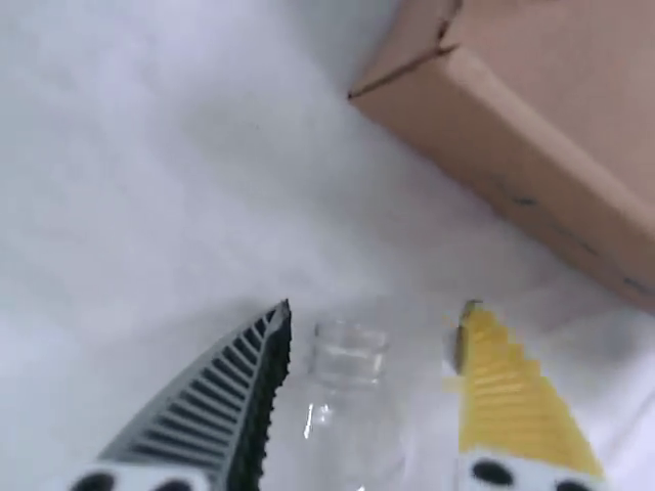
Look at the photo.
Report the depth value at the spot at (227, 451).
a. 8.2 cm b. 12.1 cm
a.
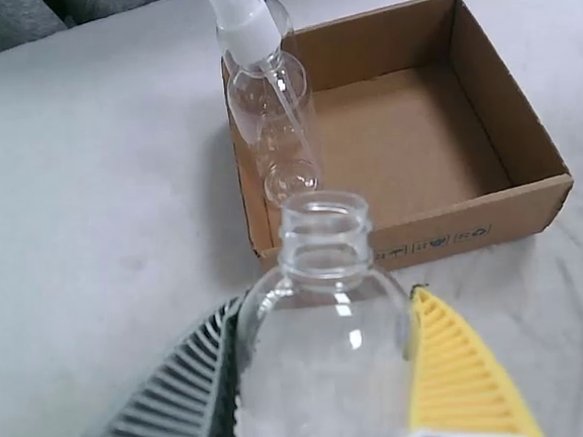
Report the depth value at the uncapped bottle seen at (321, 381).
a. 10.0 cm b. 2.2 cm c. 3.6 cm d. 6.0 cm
a.
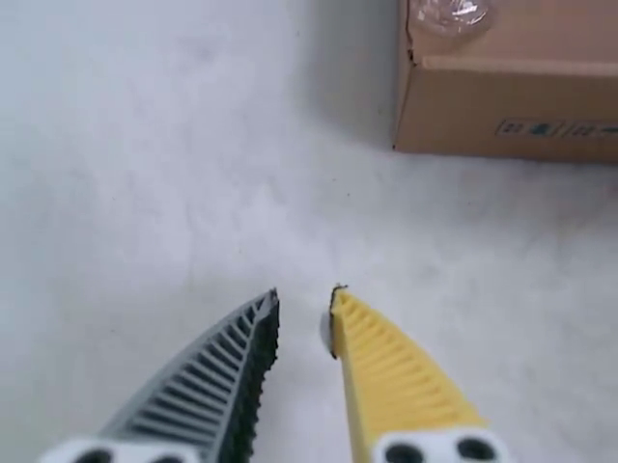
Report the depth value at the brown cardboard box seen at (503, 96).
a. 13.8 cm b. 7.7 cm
a.
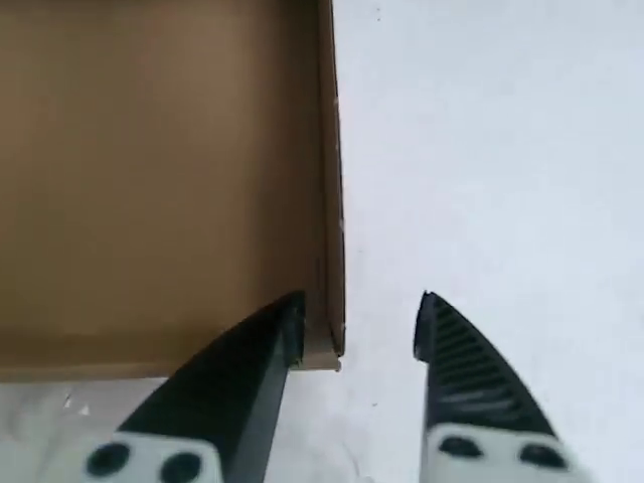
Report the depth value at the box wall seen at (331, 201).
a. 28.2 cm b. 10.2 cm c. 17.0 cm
c.
